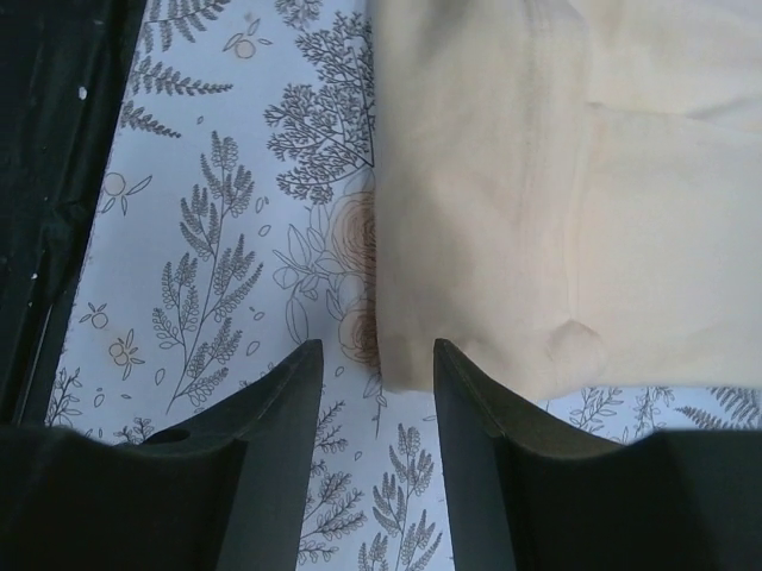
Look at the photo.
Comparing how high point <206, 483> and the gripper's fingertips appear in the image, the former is lower.
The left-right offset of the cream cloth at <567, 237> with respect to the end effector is 0.076 m to the right.
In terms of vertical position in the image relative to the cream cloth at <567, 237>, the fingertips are further down.
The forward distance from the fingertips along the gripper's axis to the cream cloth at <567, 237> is 0.056 m.
